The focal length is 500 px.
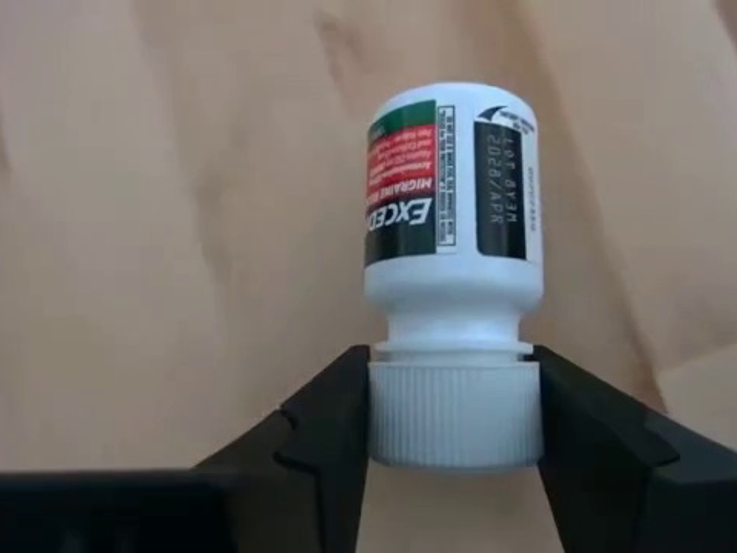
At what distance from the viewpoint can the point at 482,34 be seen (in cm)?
12.0

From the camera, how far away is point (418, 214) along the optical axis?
0.09m

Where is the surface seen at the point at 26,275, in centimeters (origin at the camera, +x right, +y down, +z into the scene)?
(-9.0, 0.0, 13.7)

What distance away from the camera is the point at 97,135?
5.40 inches

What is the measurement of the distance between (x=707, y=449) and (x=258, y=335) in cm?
9.4

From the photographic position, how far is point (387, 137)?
3.72 inches

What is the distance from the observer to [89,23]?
141 millimetres

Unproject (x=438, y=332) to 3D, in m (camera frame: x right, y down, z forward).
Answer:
(0.012, 0.010, 0.087)

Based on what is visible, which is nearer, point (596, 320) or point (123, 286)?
point (596, 320)

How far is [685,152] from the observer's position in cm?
10.8

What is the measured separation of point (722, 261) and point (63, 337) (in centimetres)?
16.0

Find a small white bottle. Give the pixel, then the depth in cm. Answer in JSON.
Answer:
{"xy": [450, 215], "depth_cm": 8.6}

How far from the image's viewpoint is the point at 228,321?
0.410 ft

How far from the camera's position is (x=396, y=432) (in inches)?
3.35

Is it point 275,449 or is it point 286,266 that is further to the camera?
point 286,266

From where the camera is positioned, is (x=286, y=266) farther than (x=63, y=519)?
Yes

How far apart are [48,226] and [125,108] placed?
3.7cm

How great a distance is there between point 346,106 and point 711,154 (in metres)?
0.09
